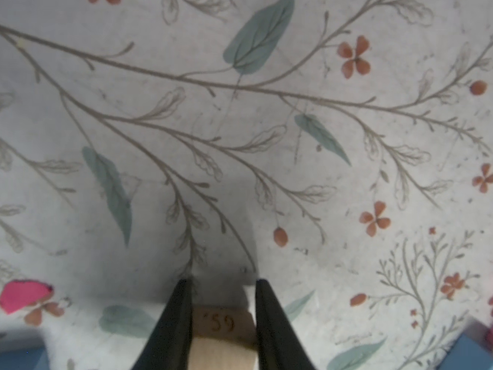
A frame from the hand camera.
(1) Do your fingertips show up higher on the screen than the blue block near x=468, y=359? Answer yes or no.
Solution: yes
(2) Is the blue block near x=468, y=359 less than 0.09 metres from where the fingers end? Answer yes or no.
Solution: no
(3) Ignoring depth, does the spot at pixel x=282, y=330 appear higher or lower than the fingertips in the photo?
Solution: lower
